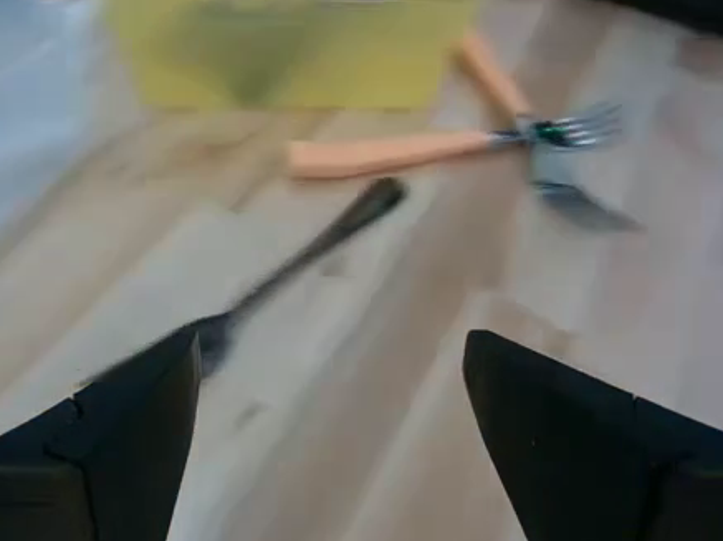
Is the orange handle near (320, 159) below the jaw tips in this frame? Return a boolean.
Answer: False.
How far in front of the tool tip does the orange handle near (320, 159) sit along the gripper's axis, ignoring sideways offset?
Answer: Approximately 16.8 cm.
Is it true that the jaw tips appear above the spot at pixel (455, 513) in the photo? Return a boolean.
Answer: True.
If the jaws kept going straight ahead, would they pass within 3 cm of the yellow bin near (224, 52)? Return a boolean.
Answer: False
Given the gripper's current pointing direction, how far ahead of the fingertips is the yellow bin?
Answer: Approximately 18.9 cm.
